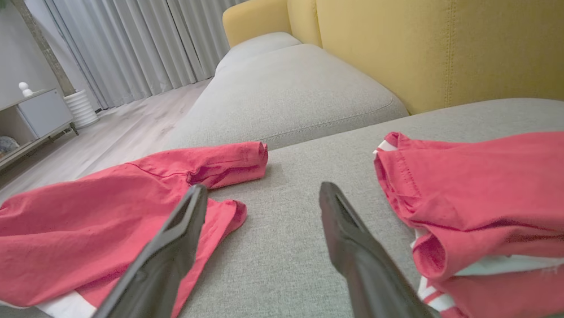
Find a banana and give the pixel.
Banana not found
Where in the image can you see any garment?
(66, 227)
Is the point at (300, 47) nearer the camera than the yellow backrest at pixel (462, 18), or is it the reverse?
The yellow backrest at pixel (462, 18)
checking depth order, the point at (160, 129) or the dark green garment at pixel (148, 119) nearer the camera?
Dark green garment not visible
